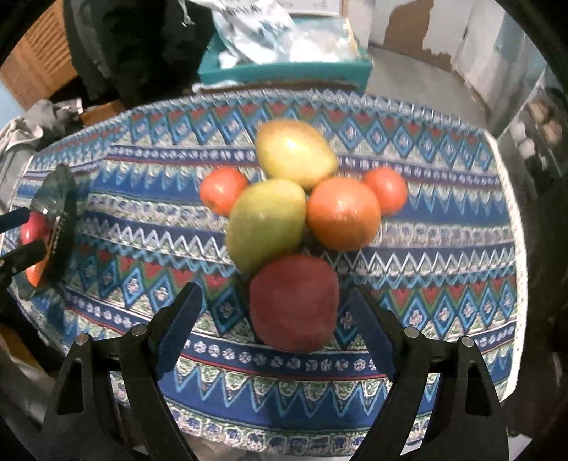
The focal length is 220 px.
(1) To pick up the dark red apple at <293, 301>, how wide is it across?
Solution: 2.3 inches.
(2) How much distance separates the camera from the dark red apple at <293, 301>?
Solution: 4.9 inches.
